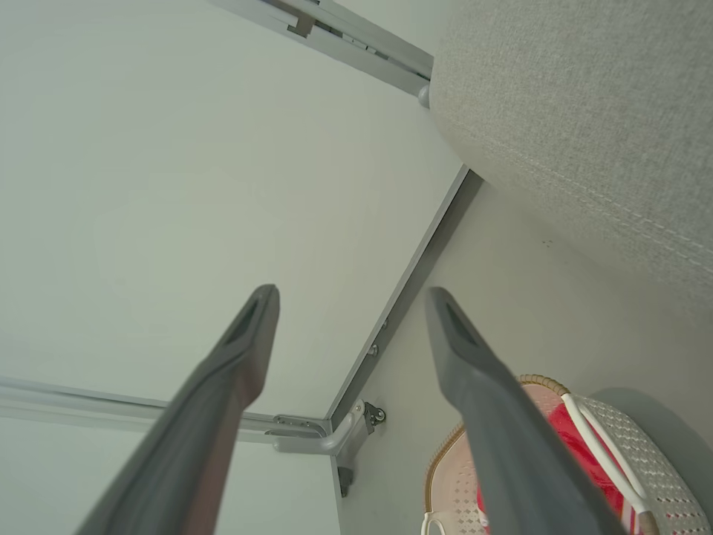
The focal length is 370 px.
1. Distance of the surface at (148, 140) from the lens in mm? Reply in plain English.
656 millimeters or so.
2. Estimate how far the surface at (212, 224) lies from the surface at (148, 140) in the physical scene. (in mm) Reply in plain English.
Somewhere around 198 millimeters.
3. Can you estimate how far the surface at (62, 435) is from the surface at (14, 205) in mm? Reply in plain English.
My estimate is 534 millimeters.
4. Work out how far the surface at (306, 293) is from the surface at (73, 244). (in mm) Reply in plain English.
I get 513 millimeters.
5. How far does the camera sit from the surface at (306, 293) in mm? Reply in plain English.
Looks like 901 millimeters.
